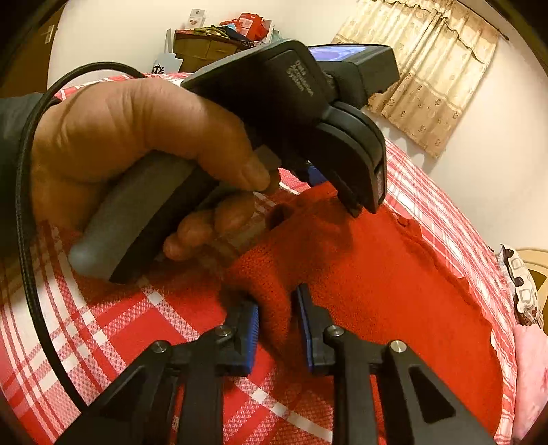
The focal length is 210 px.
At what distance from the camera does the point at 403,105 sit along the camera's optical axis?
1384 millimetres

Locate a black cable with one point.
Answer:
(24,205)

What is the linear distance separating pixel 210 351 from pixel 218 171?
0.230 ft

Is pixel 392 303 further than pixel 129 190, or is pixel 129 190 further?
pixel 392 303

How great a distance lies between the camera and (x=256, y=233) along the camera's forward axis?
15.4 centimetres

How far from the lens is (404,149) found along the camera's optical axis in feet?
5.32

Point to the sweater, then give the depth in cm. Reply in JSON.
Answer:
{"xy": [393, 291], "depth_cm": 14.8}

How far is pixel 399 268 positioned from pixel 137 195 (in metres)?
0.20

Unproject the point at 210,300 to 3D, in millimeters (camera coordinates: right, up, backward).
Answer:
(-38, -36, -111)

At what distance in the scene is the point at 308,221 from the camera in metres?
0.14

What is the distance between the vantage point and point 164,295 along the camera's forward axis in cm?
10.2

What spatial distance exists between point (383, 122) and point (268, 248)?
2111 millimetres

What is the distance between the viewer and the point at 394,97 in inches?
54.25

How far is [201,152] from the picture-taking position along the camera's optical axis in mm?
73

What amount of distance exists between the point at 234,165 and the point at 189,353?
0.07m

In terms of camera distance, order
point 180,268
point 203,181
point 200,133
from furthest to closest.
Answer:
point 180,268
point 203,181
point 200,133

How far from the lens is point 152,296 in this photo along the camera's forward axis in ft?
0.32

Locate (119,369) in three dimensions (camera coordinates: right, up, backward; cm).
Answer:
(-7.6, -6.4, -6.4)

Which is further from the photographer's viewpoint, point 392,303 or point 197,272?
point 392,303
